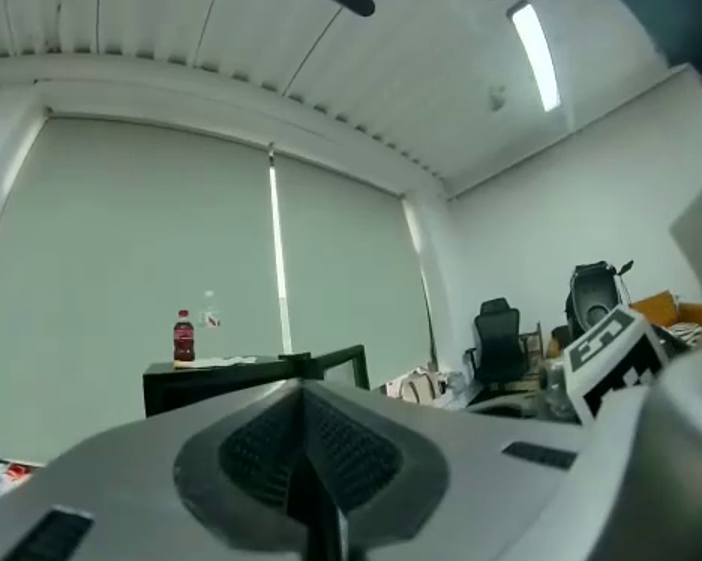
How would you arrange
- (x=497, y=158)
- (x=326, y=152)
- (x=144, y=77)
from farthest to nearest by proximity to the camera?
(x=497, y=158)
(x=326, y=152)
(x=144, y=77)

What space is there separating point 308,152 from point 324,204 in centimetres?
51.2

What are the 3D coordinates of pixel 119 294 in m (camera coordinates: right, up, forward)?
(-1.144, -0.093, 0.768)

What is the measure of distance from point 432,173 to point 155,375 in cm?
356.9

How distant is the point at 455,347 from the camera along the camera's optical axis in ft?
7.831

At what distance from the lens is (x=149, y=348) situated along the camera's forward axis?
83.0 centimetres

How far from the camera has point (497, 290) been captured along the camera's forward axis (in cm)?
286.2

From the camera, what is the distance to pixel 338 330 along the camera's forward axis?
167.4 cm

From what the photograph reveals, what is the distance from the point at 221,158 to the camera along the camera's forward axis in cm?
132.7

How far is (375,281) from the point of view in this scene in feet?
6.883

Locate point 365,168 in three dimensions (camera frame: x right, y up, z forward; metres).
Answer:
(0.185, 1.178, 2.272)

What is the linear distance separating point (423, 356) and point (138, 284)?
8.232 ft

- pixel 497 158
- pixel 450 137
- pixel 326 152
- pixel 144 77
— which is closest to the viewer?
pixel 144 77

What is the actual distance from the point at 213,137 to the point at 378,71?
142.2 centimetres

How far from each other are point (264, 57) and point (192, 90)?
57.7cm

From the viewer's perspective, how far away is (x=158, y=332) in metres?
0.879

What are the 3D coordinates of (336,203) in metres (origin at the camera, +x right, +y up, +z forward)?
(-0.115, 0.705, 2.001)

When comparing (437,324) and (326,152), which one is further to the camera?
(437,324)

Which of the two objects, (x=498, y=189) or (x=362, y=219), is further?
(x=498, y=189)

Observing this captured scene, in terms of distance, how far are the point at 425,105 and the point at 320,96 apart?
1.022m

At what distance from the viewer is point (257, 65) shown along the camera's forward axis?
115.1 cm

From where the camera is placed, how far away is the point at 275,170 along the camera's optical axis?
1.624m

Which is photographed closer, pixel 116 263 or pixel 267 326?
pixel 116 263
